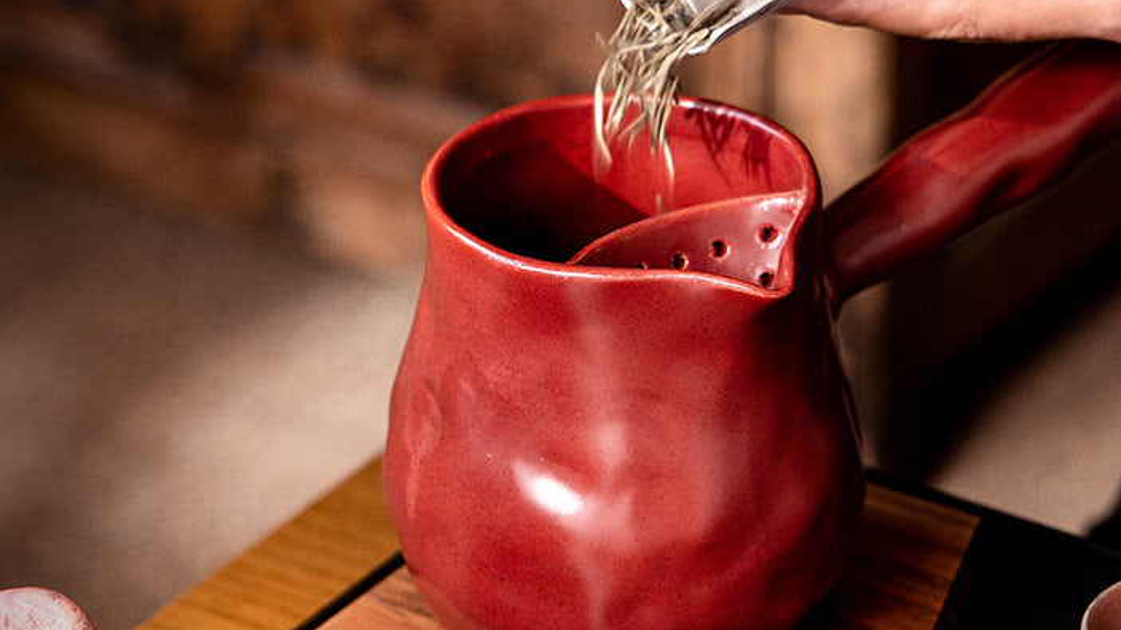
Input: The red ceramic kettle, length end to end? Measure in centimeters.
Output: 18.0 cm
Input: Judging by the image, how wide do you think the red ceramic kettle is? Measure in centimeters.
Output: 11.9 cm
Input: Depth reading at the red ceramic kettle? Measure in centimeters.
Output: 59.5 cm
